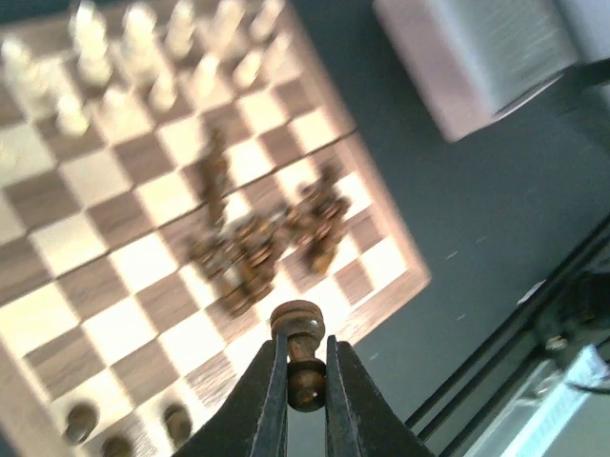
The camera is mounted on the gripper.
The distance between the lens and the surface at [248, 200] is 26.3 cm.
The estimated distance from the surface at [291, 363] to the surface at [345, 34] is 34.2 cm.
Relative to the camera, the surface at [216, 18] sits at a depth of 25.2 cm.
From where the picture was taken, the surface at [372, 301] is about 29.6 cm away.
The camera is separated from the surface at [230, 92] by 26.8 cm.
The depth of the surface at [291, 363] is 9.1 cm.
